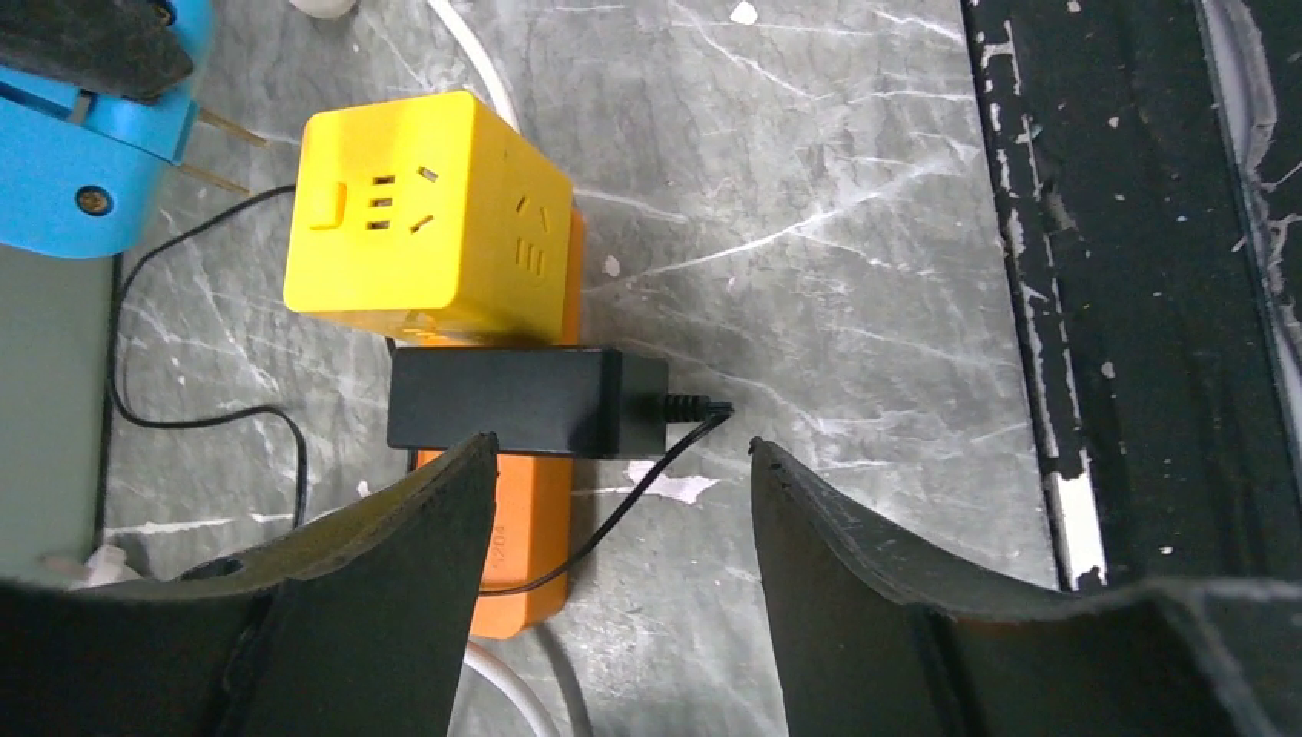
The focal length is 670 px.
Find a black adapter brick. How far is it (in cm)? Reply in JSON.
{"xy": [567, 399], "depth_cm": 17.3}
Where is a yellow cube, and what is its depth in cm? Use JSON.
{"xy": [432, 203], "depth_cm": 17.2}
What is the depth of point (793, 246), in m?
0.234
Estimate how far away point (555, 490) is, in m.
0.237
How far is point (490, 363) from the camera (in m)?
0.181
